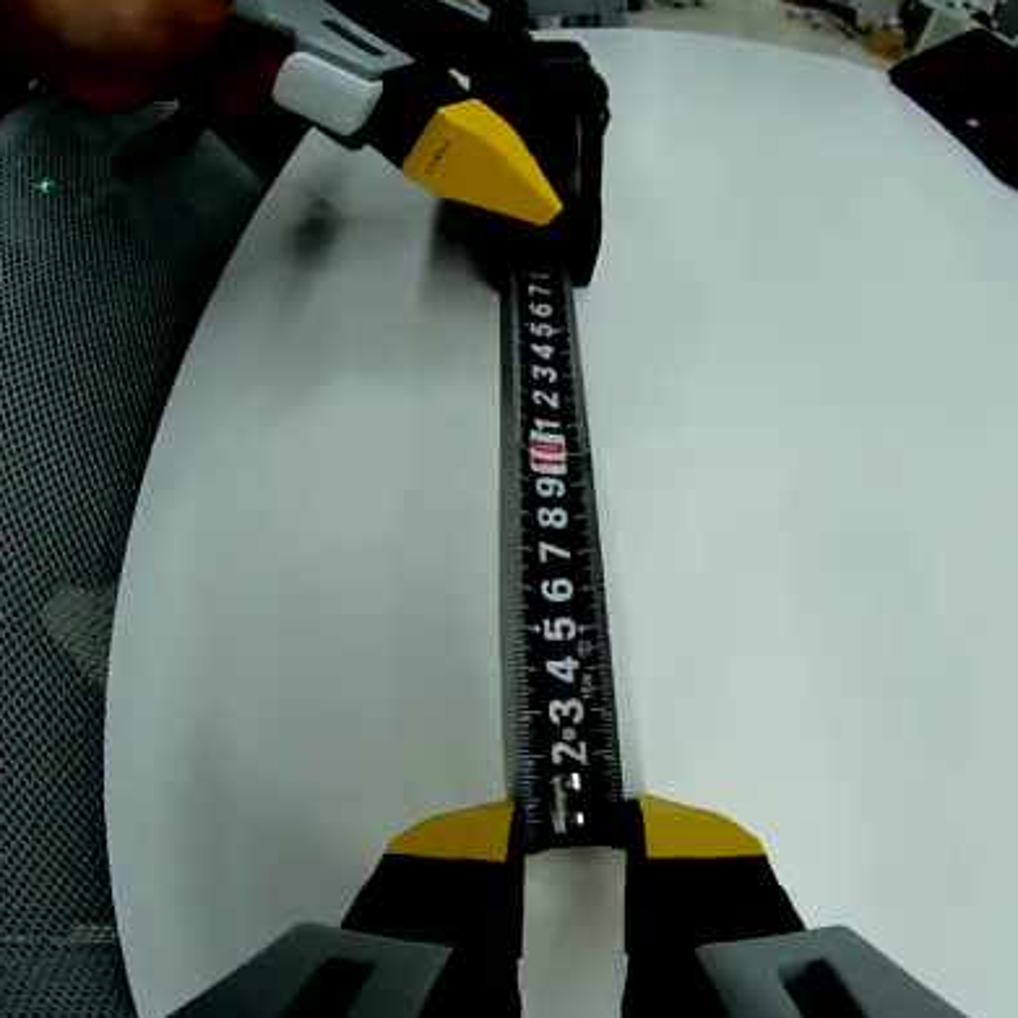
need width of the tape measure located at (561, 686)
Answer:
~0.024m
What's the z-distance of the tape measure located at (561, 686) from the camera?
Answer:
~0.118m
